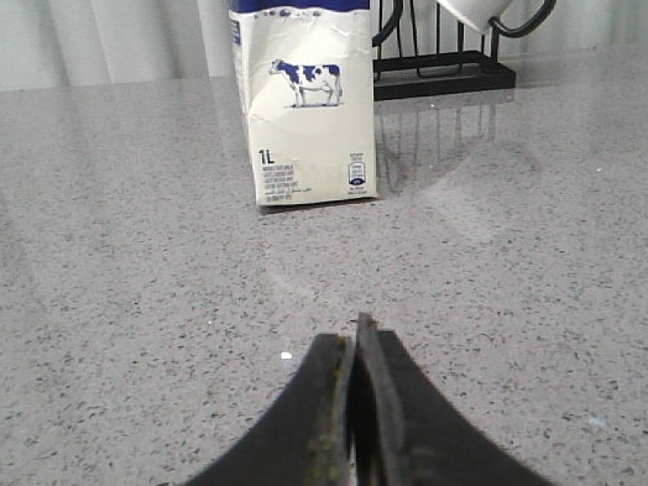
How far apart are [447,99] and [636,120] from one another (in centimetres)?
16.8

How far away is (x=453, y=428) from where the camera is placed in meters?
0.080

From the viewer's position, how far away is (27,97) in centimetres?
71.0

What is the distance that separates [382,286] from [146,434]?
12.1cm

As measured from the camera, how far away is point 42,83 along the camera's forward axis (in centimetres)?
75.1

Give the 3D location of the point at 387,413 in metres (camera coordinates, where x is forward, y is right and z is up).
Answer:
(0.085, 0.009, -0.024)

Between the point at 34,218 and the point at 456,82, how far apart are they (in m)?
0.390

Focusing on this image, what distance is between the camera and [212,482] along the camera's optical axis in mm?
68

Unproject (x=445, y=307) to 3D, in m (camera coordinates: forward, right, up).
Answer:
(0.261, 0.053, -0.028)

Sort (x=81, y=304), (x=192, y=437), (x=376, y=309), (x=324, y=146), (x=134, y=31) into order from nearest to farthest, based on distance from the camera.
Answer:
(x=192, y=437)
(x=376, y=309)
(x=81, y=304)
(x=324, y=146)
(x=134, y=31)

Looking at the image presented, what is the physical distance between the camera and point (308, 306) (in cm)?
27.2

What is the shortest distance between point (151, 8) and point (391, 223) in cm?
51.8

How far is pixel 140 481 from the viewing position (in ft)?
0.634

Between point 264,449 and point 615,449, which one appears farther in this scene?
point 615,449

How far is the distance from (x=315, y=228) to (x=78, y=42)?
53.9cm

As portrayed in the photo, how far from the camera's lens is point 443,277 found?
0.927 feet

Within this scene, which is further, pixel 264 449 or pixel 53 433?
pixel 53 433

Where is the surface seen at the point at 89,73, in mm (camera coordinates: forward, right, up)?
(750, -283, 205)

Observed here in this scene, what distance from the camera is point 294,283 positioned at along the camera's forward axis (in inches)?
11.44

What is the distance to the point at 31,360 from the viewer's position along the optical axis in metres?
0.256

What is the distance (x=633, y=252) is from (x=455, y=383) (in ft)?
0.429

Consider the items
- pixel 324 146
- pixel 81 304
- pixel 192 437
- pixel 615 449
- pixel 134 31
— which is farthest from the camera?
pixel 134 31

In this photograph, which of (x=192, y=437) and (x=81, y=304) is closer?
(x=192, y=437)
